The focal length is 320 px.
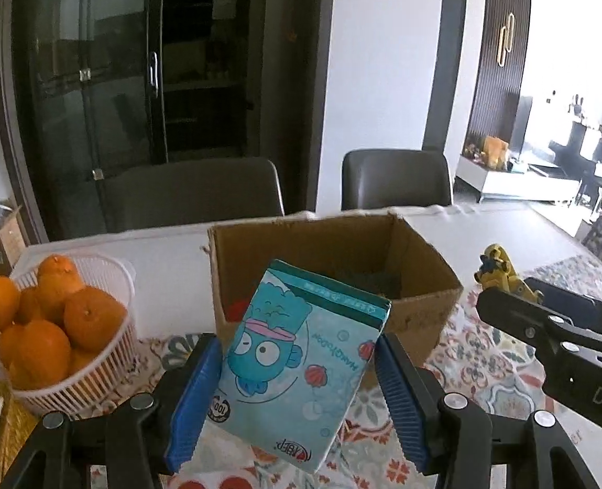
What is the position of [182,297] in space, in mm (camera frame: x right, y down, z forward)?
(-180, 79, 463)

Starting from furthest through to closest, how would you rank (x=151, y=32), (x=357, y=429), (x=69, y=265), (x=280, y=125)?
1. (x=280, y=125)
2. (x=151, y=32)
3. (x=69, y=265)
4. (x=357, y=429)

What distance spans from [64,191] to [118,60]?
710mm

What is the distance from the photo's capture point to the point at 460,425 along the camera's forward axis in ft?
0.210

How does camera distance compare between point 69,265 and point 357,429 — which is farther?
point 69,265

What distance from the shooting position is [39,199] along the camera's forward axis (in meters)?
1.271

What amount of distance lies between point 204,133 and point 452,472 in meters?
3.175

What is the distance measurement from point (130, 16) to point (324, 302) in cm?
153.2

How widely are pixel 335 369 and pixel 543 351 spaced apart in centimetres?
8.6

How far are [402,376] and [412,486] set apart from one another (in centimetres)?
27.2

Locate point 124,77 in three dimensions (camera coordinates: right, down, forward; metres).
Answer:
(-0.780, -0.755, 1.139)

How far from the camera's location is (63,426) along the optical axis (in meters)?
0.057

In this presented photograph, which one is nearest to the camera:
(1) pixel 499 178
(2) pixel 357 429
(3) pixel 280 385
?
(3) pixel 280 385

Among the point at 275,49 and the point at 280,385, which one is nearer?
the point at 280,385

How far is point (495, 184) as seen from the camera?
2.437m

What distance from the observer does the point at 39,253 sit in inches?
20.58

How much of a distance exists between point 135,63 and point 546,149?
396.8 centimetres

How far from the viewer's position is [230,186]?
653mm

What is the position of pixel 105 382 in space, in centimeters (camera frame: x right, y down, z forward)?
(-22.3, 15.6, 29.3)

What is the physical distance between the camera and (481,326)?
445mm

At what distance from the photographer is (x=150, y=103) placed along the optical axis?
1.236m

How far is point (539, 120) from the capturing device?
257.5 cm
